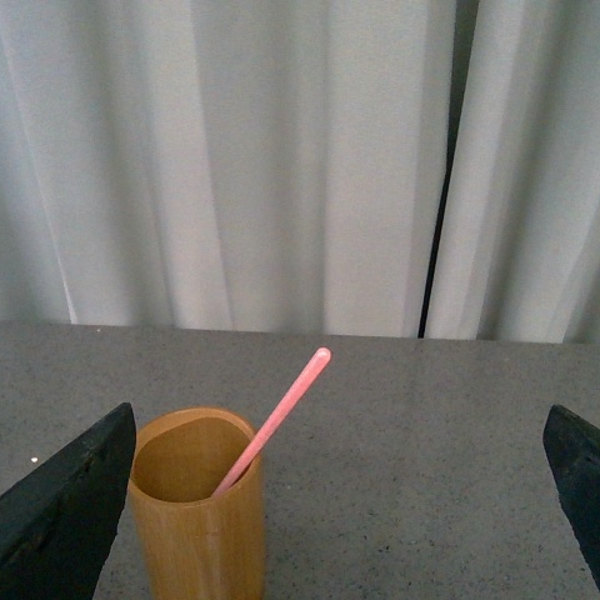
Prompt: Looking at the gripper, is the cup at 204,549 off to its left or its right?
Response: left

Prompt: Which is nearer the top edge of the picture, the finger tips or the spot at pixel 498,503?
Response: the finger tips

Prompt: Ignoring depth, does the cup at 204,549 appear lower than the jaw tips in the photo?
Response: yes

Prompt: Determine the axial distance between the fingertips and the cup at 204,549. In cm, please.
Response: 9.4

